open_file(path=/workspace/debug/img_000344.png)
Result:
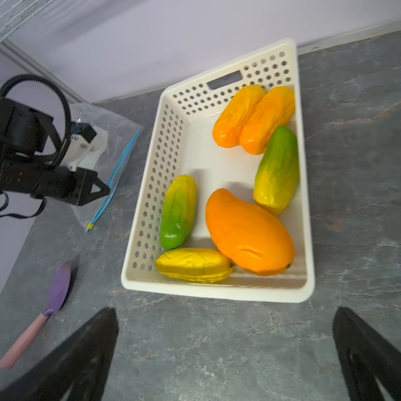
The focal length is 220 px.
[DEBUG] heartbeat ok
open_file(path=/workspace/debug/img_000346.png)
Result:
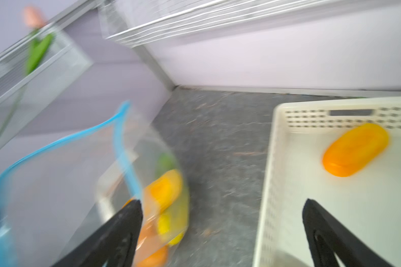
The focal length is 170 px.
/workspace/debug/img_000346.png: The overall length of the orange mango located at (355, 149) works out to 11.5 cm.
